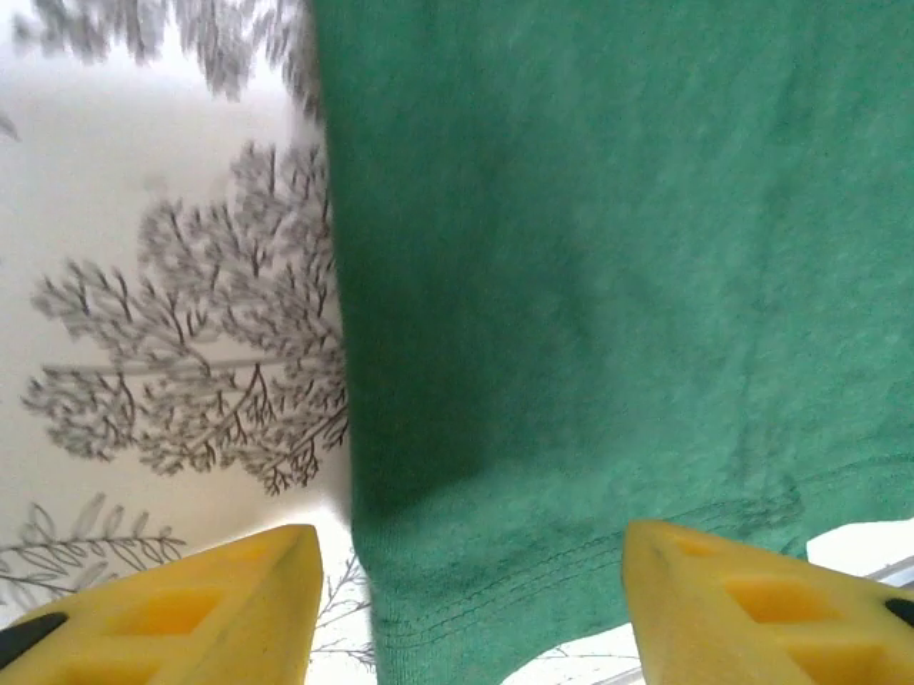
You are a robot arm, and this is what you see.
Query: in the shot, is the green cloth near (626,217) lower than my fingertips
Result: No.
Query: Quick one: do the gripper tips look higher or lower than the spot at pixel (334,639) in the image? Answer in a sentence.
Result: In the image, the gripper tips appear higher than the spot at pixel (334,639).
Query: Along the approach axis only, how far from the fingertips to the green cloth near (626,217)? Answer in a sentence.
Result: In the pointing direction, the distance still to close between the jaws and the green cloth near (626,217) is 3.8cm.
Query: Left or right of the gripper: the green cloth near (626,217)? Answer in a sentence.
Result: In the photo, the green cloth near (626,217) is found to the right of the gripper.
